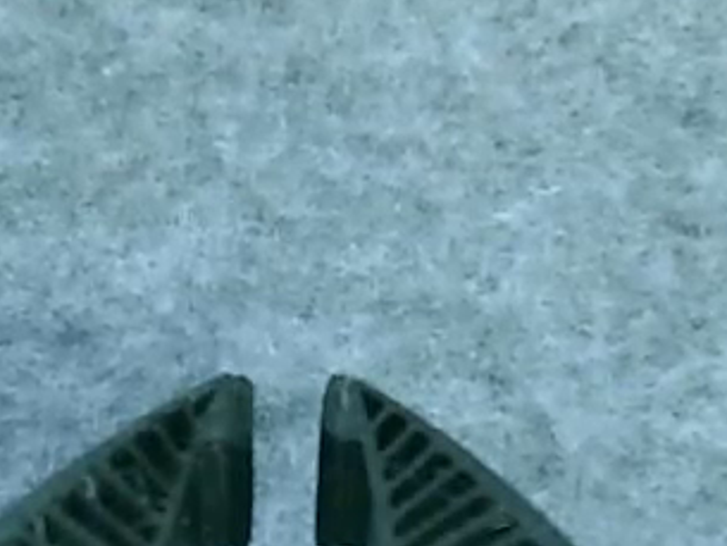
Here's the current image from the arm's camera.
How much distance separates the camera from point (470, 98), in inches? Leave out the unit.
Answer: 6.4
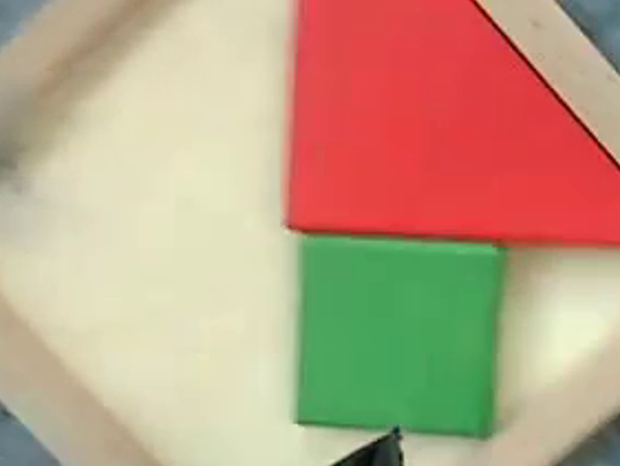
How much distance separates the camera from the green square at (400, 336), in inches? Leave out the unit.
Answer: 6.8
